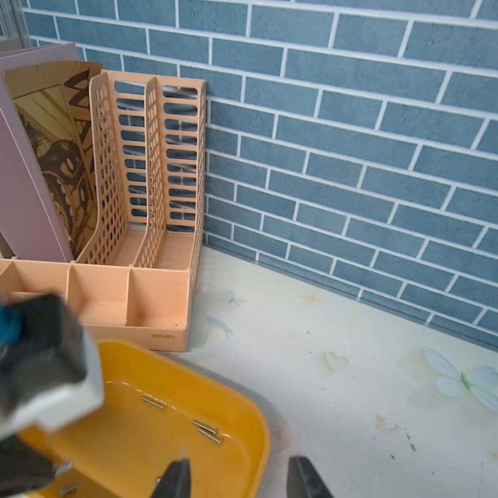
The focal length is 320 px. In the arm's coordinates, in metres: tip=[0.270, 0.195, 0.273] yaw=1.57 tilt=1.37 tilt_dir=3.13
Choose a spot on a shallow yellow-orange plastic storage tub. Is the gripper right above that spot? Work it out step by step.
Shallow yellow-orange plastic storage tub: pixel (121, 445)
Where the gripper would land: below the picture
Error right in the picture: about -0.110 m
Error up in the picture: about 0.140 m
Picture right, in the arm's axes = (cos(yaw), sin(yaw)) = (cos(1.57), sin(1.57)) = (0.001, 1.000)
Picture up, in the arm's axes = (-sin(yaw), cos(yaw)) = (-1.000, 0.001)
Move = error right * picture right + error up * picture up = -0.110 * (0.001, 1.000) + 0.140 * (-1.000, 0.001) = (-0.140, -0.110) m
New position = tip + move = (0.270, 0.195) + (-0.140, -0.110) = (0.130, 0.085) m
Distance to move = sqrt((-0.140)^2 + (-0.110)^2) = 0.178 m
Lined up (within 0.02 m)? 0.178 >= 0.02, so no
